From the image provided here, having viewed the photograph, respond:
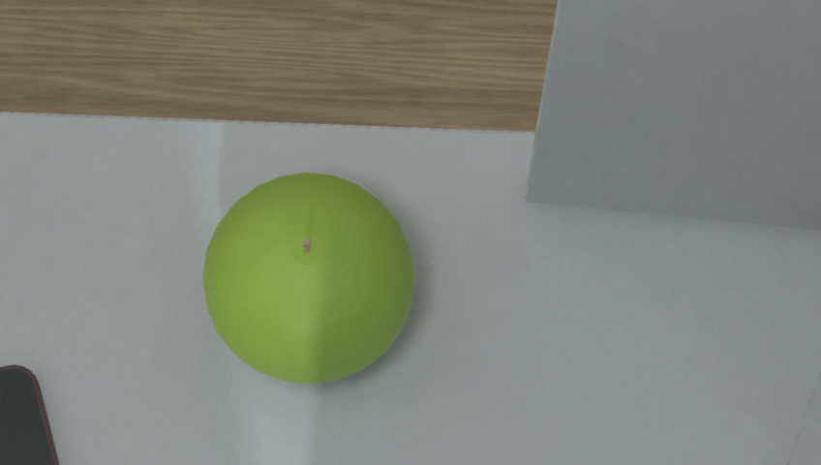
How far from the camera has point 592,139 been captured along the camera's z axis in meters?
1.064

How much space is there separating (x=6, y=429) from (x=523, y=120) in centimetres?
76.9

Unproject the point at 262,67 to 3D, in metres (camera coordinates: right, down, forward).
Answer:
(-0.098, -0.109, 1.830)

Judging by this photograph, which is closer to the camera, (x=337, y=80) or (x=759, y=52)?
(x=759, y=52)

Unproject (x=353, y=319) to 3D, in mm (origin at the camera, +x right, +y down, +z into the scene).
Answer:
(-22, 33, 1062)

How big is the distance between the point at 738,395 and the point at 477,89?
72.8 cm

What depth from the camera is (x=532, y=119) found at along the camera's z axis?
1.822 meters

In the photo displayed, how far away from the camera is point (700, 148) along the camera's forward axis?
3.483 feet

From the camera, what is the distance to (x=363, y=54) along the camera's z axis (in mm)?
1834

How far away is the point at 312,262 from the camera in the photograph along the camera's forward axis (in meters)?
1.057

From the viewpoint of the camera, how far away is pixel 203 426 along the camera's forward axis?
111.6 centimetres

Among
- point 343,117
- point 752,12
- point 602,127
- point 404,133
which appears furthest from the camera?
point 343,117

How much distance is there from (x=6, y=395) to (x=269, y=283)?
129mm

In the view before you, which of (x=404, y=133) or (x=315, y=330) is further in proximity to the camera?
(x=404, y=133)

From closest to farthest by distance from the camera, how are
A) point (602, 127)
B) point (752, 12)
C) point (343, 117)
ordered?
point (752, 12) → point (602, 127) → point (343, 117)

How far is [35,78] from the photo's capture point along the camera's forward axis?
182.5cm

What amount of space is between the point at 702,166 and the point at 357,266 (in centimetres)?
14.1

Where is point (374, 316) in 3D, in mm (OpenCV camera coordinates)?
(-14, 32, 1066)

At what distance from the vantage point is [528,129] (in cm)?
182.0

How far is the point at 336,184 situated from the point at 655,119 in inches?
5.15

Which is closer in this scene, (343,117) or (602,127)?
(602,127)

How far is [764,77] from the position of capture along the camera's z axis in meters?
0.984

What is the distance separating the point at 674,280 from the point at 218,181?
193 millimetres
